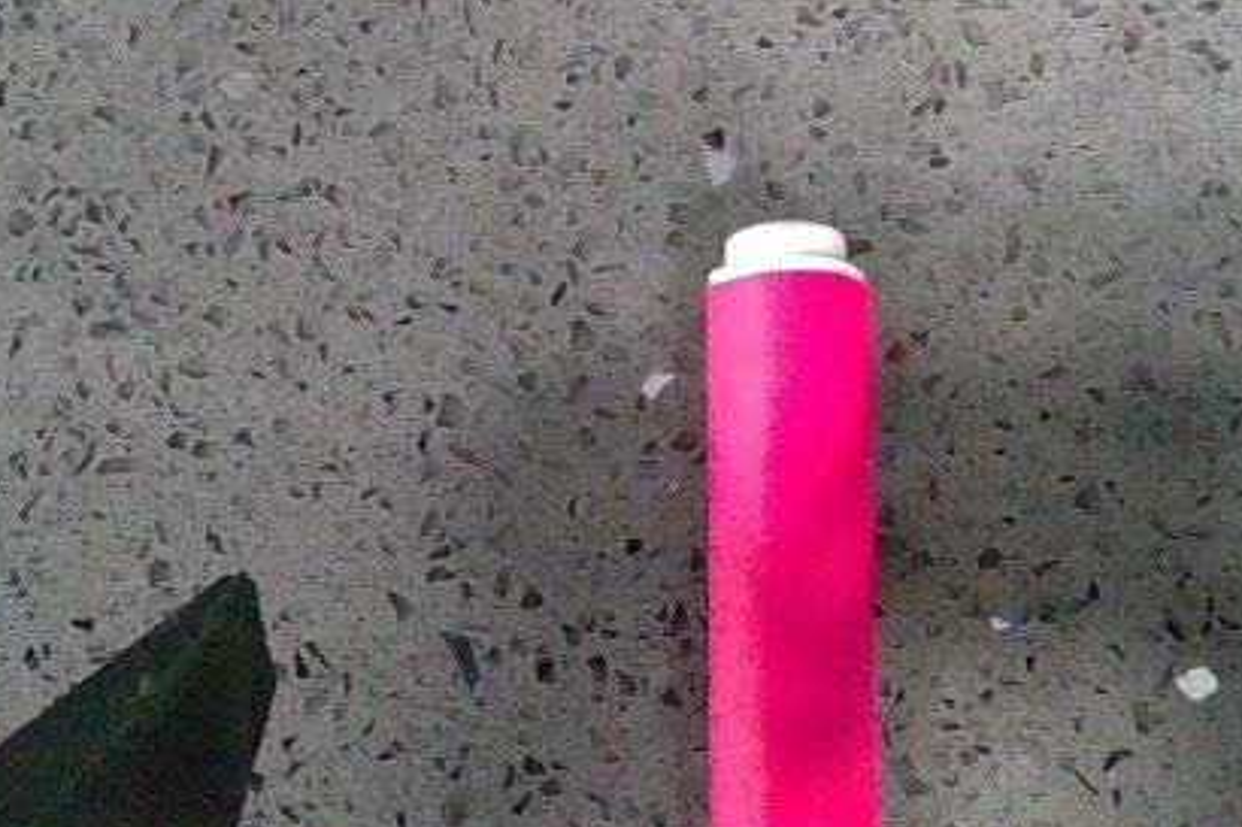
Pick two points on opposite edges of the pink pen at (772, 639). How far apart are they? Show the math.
True size ≈ 1.4 cm
Edges: (710, 641), (873, 638)
Size in pixels = √((873 - 710)² + (641 - 638)²) = 163 px
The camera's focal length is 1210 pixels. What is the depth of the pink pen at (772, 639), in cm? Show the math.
Depth = focal length · true size / size in pixels = 1210 · 1.4 / 163 = 10.4 cm
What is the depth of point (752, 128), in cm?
12.5
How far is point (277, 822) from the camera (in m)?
0.118
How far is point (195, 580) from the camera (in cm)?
12.3
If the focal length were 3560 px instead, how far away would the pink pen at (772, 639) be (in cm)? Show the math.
Depth = focal length · true size / size in pixels = 3560 · 1.4 / 163 = 30.6 cm
